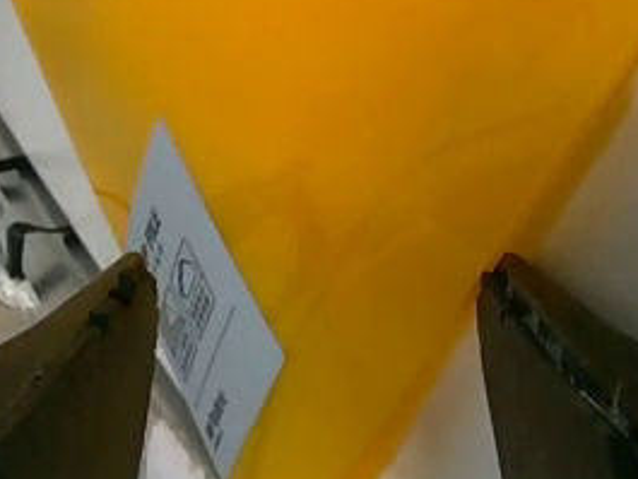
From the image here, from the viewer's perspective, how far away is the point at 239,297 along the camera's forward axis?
0.735ft

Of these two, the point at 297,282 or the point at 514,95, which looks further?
the point at 297,282

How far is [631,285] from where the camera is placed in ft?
0.426

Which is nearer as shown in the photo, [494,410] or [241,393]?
[494,410]

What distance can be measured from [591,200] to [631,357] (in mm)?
37

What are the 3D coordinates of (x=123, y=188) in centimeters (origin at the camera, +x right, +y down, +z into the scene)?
(-5.7, -1.5, 27.8)

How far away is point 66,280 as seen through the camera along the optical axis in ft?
1.133

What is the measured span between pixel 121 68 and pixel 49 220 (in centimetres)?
11.7

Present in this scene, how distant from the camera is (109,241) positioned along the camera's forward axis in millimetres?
321

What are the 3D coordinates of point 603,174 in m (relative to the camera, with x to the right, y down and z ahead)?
(0.039, -0.009, 0.129)

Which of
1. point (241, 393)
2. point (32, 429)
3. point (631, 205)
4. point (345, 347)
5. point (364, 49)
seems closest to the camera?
point (32, 429)

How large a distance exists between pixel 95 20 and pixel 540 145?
18.3cm

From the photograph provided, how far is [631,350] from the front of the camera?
0.102 meters

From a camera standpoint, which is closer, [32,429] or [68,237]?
[32,429]

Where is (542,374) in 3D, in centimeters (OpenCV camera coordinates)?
(2.6, 1.5, 11.2)

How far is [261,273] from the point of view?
0.700 feet

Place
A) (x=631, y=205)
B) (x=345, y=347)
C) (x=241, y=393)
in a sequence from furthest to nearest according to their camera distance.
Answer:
(x=241, y=393) → (x=345, y=347) → (x=631, y=205)

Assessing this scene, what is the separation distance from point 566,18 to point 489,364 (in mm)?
53

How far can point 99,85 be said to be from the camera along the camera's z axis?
28.6cm

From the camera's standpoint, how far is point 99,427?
0.112m

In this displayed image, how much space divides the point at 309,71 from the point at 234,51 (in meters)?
0.032

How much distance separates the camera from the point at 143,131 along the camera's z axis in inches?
10.26

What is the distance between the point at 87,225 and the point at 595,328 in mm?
254
